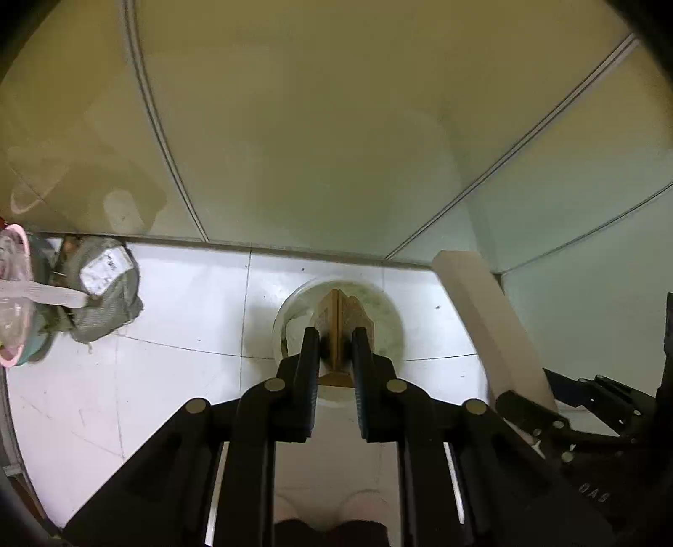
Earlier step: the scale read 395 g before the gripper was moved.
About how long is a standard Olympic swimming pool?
50 metres

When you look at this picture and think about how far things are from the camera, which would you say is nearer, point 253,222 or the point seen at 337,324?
the point seen at 337,324

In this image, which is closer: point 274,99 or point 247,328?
point 274,99

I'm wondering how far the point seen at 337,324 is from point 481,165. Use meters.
0.225 metres

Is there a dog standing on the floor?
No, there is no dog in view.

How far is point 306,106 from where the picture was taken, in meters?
0.174 metres

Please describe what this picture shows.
A black gripper is held over a pale tiled floor beside glossy yellowish panels, with a brown object between its jaws, a round pale container below, and a grey bag next to a pink-rimmed container at the left.

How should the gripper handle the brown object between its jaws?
Keep a steady, even grip on both sides and move it slowly so it doesn't slip or twist.

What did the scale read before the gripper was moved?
The scale read 395 g.

